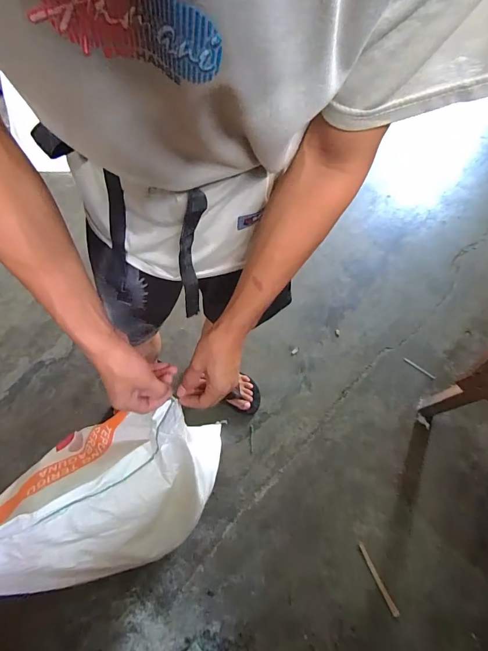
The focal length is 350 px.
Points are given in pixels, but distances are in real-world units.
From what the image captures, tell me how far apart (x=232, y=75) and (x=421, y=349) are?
4.064 ft

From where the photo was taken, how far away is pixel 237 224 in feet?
1.41

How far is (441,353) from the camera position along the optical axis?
1242 millimetres

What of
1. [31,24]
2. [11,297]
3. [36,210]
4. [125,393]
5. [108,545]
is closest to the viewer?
[31,24]

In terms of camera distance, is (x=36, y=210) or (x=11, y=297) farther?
(x=11, y=297)

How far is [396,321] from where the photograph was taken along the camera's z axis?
1.27m

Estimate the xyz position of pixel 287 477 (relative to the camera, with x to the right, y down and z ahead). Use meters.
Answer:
(0.129, 0.447, 1.034)

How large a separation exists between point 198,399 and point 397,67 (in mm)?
379

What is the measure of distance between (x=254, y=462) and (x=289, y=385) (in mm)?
266

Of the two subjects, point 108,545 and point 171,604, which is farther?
point 171,604

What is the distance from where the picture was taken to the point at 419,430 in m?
1.12

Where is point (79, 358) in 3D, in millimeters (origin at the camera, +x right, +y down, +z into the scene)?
(-536, 109, 1145)

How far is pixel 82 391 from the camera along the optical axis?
110.7 cm

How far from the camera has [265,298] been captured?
0.39m

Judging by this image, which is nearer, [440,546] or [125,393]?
[125,393]

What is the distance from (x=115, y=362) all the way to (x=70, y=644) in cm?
95.1

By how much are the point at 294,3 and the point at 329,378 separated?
109.4cm

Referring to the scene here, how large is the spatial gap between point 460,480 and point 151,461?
100.3 cm

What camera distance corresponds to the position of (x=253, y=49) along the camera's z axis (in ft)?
0.58

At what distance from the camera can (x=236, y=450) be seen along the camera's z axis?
1057mm

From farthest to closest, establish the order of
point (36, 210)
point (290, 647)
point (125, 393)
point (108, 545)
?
point (290, 647)
point (108, 545)
point (125, 393)
point (36, 210)

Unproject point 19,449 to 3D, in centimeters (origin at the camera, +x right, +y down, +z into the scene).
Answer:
(-66.3, 36.6, 103.8)

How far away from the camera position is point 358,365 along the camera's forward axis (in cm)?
120.7
